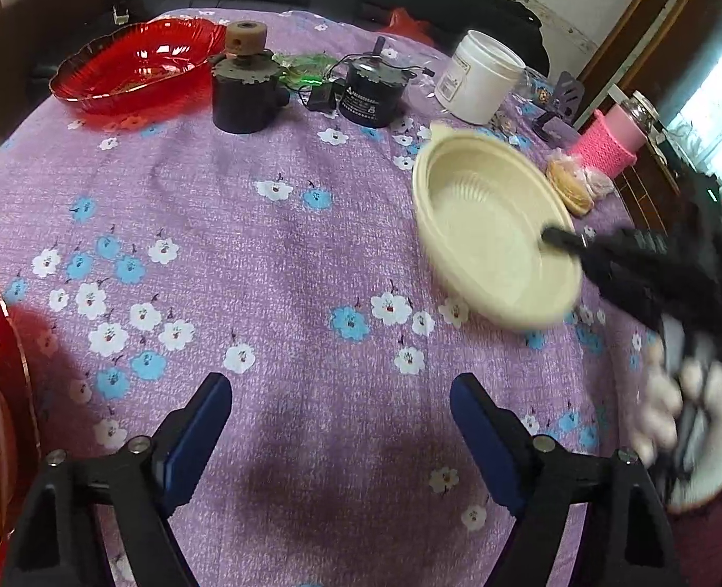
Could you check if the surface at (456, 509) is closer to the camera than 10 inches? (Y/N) Y
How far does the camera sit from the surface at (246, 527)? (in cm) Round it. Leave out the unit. 13
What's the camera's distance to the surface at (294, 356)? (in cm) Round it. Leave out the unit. 18
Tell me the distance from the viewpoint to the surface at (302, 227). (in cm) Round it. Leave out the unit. 21
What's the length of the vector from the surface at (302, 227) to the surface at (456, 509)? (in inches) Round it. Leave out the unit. 8
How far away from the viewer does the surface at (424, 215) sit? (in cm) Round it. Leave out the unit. 16
